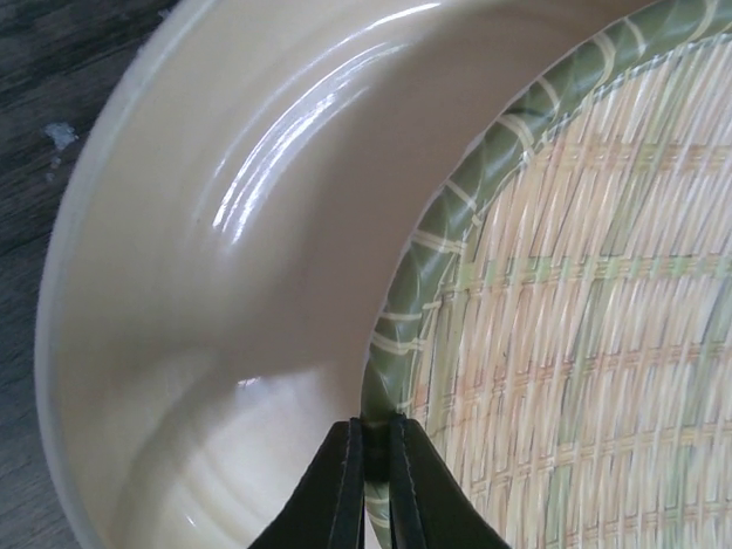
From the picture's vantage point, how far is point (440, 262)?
103mm

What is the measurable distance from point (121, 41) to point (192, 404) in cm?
8.7

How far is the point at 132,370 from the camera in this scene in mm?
117

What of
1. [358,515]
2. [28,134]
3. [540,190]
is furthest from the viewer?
[540,190]

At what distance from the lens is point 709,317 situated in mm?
145

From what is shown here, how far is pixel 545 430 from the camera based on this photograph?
0.136 metres

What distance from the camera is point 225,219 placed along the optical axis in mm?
112

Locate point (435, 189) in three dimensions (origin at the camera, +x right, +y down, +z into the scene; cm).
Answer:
(1.7, -2.1, 11.4)

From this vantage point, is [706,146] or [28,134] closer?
[28,134]

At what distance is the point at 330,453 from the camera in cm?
7.5

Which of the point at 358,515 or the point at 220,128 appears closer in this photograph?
the point at 358,515

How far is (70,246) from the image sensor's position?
0.105 m

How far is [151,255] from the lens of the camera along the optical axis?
4.42 inches

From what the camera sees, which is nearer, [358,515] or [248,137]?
[358,515]

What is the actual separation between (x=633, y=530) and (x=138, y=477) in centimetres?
15.2

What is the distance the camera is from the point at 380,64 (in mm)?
109

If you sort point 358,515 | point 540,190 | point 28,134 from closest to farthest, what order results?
point 358,515, point 28,134, point 540,190

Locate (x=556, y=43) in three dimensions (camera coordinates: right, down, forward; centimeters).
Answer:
(4.8, -5.8, 11.5)

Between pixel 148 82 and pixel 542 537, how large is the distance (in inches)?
6.31

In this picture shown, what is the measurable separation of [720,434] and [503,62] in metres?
0.144

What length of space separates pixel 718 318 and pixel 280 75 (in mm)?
152

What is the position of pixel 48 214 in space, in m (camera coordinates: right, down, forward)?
(-0.068, -0.013, 0.099)
